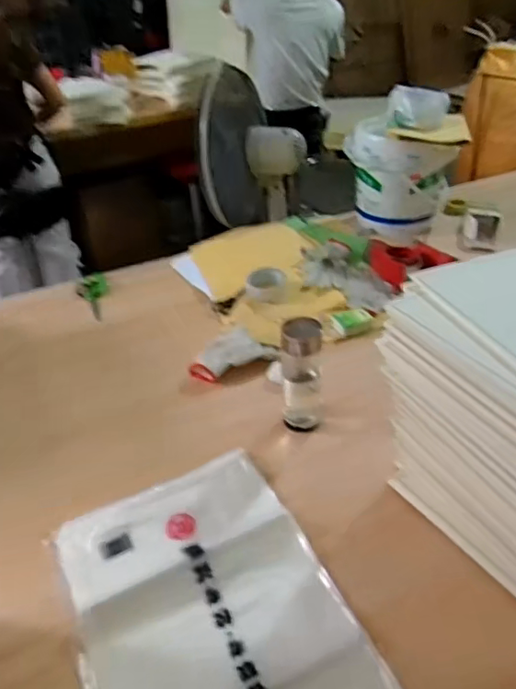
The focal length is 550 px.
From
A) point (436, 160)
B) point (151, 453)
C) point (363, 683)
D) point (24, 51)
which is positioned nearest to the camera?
point (363, 683)

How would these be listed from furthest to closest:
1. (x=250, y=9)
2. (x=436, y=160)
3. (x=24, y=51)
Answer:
(x=250, y=9) > (x=24, y=51) > (x=436, y=160)

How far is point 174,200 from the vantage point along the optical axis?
2.737 metres

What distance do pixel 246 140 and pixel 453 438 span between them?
1.109 m

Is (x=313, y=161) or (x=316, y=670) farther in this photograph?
(x=313, y=161)

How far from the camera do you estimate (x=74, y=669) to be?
0.614 meters

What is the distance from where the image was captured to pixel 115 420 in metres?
1.192

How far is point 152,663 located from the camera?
2.042 feet

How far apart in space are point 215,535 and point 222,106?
1177 mm

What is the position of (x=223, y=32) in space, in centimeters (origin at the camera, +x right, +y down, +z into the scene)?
(-15.4, -137.5, 243.6)

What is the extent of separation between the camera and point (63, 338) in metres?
1.195

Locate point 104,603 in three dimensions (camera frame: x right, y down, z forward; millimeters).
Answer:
(-188, 317, 675)

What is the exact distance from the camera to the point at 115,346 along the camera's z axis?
1.208 meters

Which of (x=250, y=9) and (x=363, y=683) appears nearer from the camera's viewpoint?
(x=363, y=683)

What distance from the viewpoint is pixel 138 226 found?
9.141 feet

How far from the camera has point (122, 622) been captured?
658 millimetres

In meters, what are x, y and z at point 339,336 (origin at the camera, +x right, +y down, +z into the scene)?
(0.163, -0.017, 1.103)

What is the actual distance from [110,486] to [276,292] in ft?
1.783

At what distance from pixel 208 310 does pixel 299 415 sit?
0.383 m

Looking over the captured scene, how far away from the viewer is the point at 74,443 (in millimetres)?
1171

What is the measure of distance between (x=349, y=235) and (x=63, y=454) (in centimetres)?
87.5

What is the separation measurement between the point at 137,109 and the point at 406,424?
2353 millimetres
